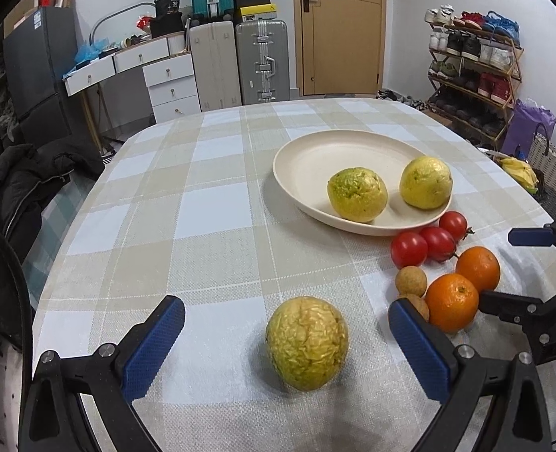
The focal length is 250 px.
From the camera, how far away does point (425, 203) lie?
0.789 ft

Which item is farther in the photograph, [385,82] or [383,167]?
[385,82]

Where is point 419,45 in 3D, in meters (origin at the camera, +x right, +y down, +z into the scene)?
(1.485, -1.940, 1.759)

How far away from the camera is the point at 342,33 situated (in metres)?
2.054

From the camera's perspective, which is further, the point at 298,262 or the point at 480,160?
the point at 480,160

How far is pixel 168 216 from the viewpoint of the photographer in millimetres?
286

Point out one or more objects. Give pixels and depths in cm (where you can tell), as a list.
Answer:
- round table (173, 216): 28.4 cm
- cream plate (313, 156): 36.1 cm
- shoe rack (470, 64)
- black jacket (9, 216)

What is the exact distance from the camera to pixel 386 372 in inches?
5.55

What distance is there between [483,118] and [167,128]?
200.7 cm

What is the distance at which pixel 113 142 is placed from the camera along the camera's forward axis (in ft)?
6.144

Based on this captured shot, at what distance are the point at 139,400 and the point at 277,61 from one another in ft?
7.243

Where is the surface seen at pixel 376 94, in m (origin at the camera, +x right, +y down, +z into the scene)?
(1.239, -1.681, 2.642)

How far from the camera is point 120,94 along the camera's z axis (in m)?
1.739

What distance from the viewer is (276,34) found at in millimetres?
1554

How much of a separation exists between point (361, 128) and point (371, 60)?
2784mm

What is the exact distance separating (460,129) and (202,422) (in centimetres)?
220.5

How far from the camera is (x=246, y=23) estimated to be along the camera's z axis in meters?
1.447

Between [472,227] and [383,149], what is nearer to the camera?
[472,227]
